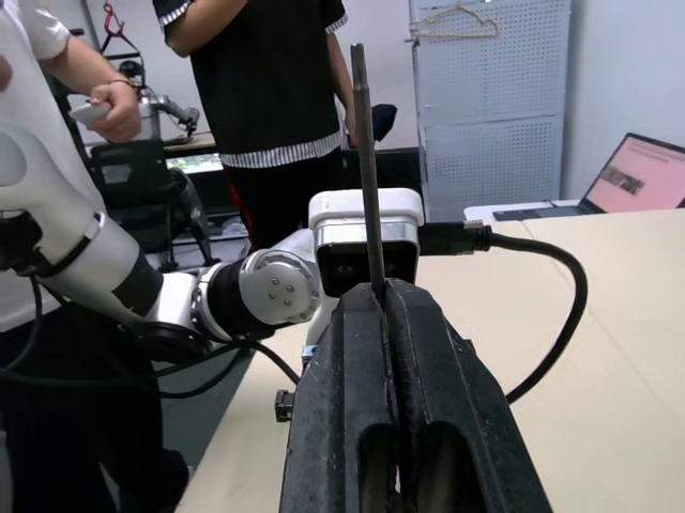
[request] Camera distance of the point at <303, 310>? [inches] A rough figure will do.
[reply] approximately 12 in
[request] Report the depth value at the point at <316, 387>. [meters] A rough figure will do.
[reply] approximately 0.07 m
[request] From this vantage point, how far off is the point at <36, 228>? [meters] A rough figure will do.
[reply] approximately 0.27 m
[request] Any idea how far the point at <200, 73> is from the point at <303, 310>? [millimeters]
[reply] approximately 876 mm
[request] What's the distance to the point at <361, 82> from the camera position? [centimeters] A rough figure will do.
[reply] approximately 9 cm
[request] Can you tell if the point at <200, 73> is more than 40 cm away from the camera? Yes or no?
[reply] yes
